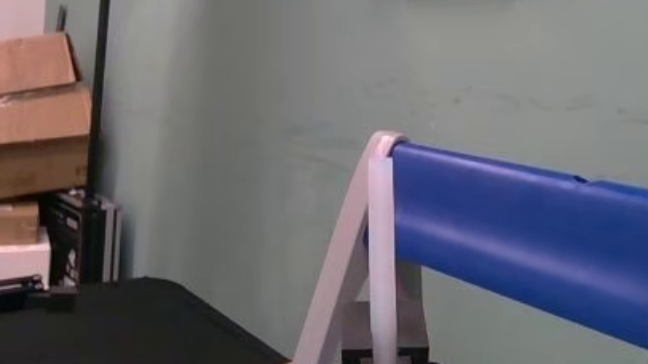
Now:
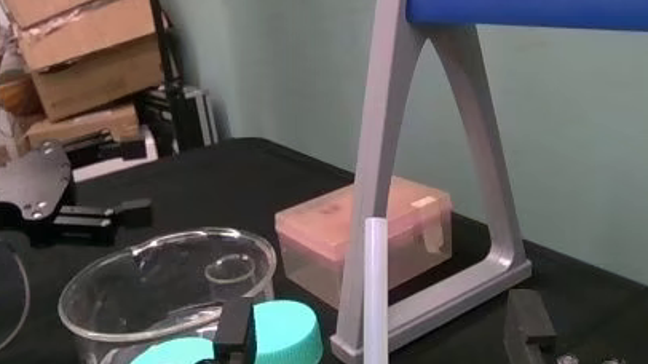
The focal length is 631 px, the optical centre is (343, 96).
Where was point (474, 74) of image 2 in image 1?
[412, 296]
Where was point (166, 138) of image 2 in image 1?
[64, 246]
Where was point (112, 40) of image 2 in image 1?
[35, 135]
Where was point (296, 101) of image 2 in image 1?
[211, 238]
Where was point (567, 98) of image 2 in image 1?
[480, 300]
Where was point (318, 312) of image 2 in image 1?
out of view
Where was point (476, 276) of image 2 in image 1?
out of view
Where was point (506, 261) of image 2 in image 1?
out of view
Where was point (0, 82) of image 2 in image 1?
out of view
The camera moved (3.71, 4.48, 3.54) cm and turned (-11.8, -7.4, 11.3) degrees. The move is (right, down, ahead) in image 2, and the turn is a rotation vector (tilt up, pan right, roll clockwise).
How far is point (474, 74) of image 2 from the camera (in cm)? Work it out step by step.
Same point in image 1: (412, 296)
Lens distortion: small
With the camera's turn undone = (412, 296) rotated by (11.8, 7.4, -11.3) degrees = (516, 139)
Parallax in y = 139 − 74 = 65 px
Pixels from centre = 139 − 96 = 43 px
Depth = (focal length × move down − pixels from centre × move ahead) ÷ parallax = (631 × 4.48 − 43 × 3.54) ÷ 65 = (2826.88 − 152.22) ÷ 65 = 2674.66 ÷ 65 = 41.1 cm
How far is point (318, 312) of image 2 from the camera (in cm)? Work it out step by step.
Same point in image 1: out of view, so can't triangulate
Depth ≈ 44.4 cm
